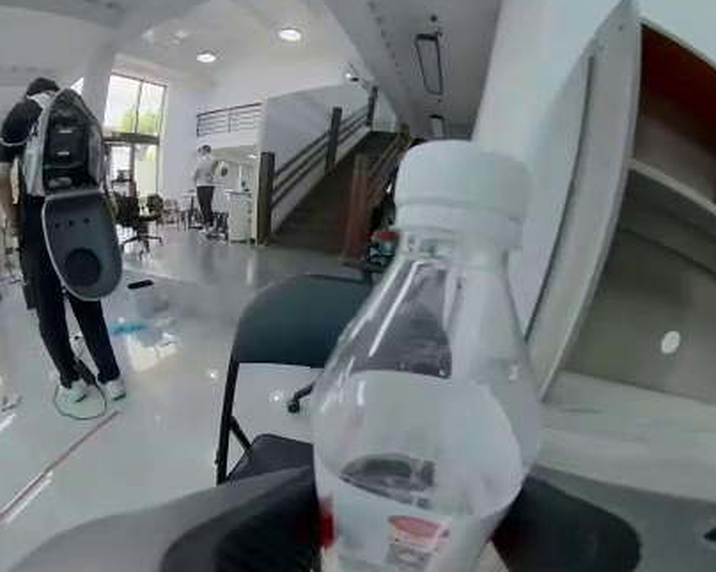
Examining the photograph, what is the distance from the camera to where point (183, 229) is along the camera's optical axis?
14.575ft

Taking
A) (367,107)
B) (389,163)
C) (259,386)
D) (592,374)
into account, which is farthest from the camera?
(367,107)

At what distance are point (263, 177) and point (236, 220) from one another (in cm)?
72.9

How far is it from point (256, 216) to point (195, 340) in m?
2.459

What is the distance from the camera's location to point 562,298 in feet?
0.961

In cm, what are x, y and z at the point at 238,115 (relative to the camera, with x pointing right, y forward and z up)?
(-183.3, 377.4, 257.9)

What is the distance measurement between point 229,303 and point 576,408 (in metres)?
2.116

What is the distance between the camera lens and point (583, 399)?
0.987ft

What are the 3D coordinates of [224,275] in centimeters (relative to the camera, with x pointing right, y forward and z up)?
(-139.5, 276.8, 14.2)

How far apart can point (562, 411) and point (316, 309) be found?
17.64 inches

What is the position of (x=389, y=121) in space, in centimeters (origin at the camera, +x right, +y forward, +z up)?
(56.4, 562.8, 365.7)

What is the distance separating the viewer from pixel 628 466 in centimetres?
16.8

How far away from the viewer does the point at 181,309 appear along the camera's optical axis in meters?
2.110

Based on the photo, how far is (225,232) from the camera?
408.1 centimetres

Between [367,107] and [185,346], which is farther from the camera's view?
[367,107]

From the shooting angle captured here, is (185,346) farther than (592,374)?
Yes

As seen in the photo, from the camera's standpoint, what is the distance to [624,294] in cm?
32.3

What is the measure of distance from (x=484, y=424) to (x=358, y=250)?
355.8cm

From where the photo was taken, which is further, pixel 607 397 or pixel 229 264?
pixel 229 264

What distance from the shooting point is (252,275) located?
9.264 ft

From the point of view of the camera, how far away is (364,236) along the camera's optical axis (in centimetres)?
363.7

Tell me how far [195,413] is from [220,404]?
0.126 m

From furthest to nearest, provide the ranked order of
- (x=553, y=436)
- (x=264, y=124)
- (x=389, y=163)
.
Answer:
(x=389, y=163)
(x=264, y=124)
(x=553, y=436)
